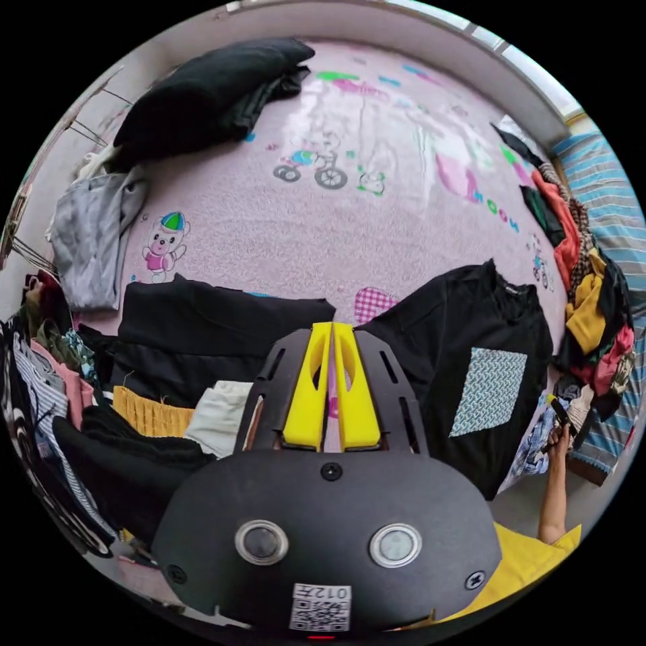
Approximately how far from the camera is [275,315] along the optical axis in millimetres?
254

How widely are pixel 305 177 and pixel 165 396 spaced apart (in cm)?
46.2

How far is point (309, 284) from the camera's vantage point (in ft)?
0.995

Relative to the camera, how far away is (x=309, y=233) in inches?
11.68

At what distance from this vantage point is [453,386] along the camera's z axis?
348 mm

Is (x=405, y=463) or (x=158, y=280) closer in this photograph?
(x=405, y=463)

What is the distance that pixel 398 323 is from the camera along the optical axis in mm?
322

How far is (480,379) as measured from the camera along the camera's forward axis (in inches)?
14.06

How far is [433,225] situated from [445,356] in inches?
10.84

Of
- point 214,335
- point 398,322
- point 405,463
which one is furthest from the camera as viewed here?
point 398,322

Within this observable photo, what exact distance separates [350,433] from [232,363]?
0.237 meters

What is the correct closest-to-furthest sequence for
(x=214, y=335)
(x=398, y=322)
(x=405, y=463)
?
1. (x=405, y=463)
2. (x=214, y=335)
3. (x=398, y=322)

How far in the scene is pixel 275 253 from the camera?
0.294 m

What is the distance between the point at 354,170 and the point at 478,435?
0.725 metres

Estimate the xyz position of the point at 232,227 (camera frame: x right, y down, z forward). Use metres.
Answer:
(-0.165, -0.180, 0.282)

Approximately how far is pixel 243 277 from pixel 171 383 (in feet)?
0.699

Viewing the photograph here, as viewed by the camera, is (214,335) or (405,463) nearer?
(405,463)

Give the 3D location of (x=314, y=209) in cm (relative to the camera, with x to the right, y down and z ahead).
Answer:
(-1.9, -21.1, 29.4)

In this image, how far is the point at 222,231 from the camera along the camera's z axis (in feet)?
0.921

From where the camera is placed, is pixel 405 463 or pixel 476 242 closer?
pixel 405 463

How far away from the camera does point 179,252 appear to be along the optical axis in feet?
0.900

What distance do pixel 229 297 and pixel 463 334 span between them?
1.460 ft

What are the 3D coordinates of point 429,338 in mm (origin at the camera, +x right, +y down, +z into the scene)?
(200, 19, 328)
